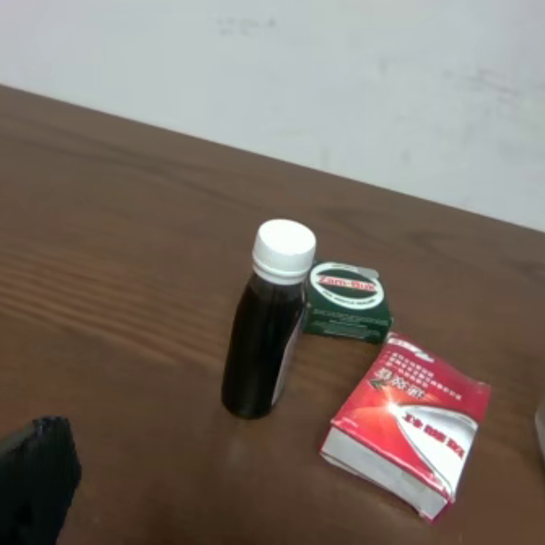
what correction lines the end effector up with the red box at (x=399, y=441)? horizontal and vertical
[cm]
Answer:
4.3cm right, 13.2cm down.
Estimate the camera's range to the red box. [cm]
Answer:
26.8cm.
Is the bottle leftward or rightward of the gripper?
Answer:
Left.
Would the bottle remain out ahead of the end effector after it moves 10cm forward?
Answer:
Yes.
